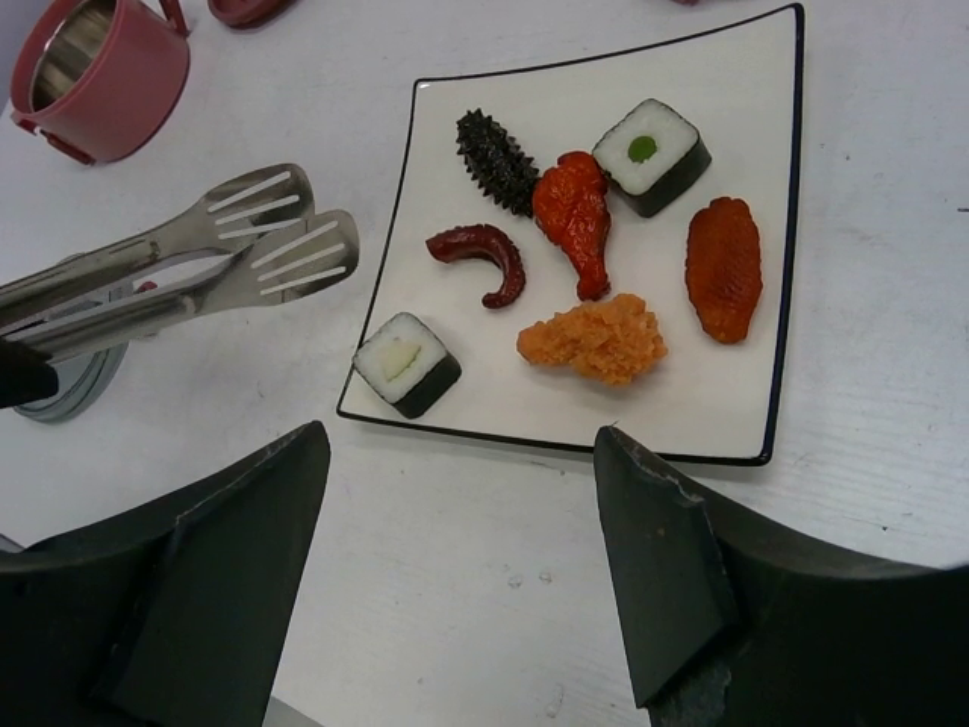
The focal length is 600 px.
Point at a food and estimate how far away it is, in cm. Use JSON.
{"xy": [654, 155], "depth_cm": 27.5}
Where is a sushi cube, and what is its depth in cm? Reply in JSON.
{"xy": [405, 362], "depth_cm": 29.6}
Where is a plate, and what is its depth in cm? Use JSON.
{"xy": [704, 408], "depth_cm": 25.2}
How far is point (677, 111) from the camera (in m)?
0.309
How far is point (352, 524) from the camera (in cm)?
32.7
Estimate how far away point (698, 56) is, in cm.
31.2
